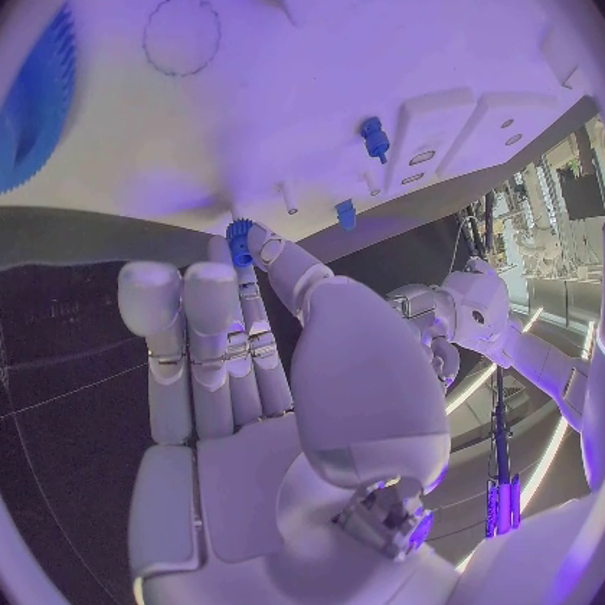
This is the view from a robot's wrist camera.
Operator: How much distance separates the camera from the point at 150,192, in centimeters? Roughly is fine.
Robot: Estimated at 8 cm.
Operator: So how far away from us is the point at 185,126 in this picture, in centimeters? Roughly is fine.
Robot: That's 6 cm.
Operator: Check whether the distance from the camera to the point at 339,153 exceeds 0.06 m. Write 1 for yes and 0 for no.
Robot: 1
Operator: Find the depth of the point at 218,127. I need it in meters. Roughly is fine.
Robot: That's 0.07 m.
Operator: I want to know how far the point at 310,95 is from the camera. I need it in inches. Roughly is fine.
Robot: The depth is 3 in.
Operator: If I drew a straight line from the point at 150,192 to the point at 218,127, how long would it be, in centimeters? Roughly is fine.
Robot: Roughly 5 cm in a straight line.
